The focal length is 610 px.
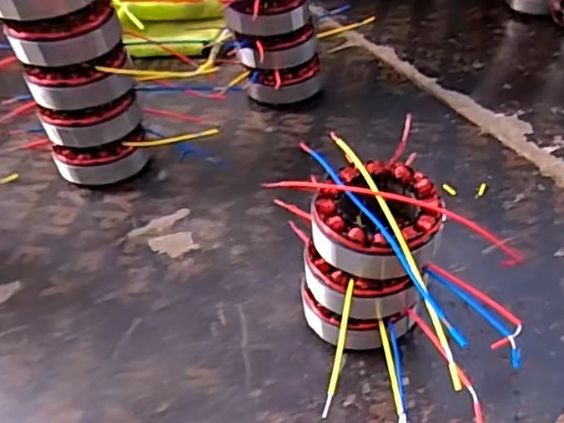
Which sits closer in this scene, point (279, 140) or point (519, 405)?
point (519, 405)

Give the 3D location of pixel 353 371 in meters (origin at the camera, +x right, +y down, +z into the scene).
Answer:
(0.052, 0.117, 0.432)

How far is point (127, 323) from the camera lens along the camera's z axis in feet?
1.598

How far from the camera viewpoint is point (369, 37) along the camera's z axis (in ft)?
2.540

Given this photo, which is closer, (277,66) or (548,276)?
(548,276)

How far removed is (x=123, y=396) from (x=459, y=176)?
0.356 meters

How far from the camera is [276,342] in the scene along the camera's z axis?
457 mm

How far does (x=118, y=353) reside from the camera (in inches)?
18.33

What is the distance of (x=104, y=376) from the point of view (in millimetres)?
452

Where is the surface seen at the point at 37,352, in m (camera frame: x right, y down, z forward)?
(-0.180, 0.106, 0.472)

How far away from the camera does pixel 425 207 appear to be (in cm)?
39.1

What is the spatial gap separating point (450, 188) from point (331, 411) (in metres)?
0.253

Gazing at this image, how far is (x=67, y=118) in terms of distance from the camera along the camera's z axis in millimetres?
571

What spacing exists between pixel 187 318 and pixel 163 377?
0.054m

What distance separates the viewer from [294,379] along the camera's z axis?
1.420ft

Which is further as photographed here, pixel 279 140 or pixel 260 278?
pixel 279 140

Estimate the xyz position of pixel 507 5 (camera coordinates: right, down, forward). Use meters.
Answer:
(0.311, -0.283, 0.831)

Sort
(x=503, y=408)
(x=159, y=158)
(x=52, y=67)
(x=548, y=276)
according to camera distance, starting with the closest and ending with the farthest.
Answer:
(x=503, y=408) < (x=548, y=276) < (x=52, y=67) < (x=159, y=158)

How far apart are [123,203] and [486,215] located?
13.33 inches

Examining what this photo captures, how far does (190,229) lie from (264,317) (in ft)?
0.418

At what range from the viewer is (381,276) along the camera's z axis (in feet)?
1.298

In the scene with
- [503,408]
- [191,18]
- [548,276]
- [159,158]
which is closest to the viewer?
[503,408]

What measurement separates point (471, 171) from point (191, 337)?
308mm
